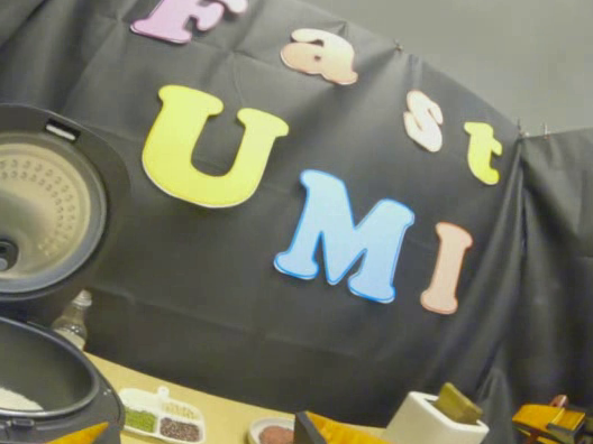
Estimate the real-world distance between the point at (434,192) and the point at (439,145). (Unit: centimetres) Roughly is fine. Around 22 cm.
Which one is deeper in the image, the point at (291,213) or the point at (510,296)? The point at (510,296).
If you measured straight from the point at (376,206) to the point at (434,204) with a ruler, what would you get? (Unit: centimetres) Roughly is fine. Around 25 cm.
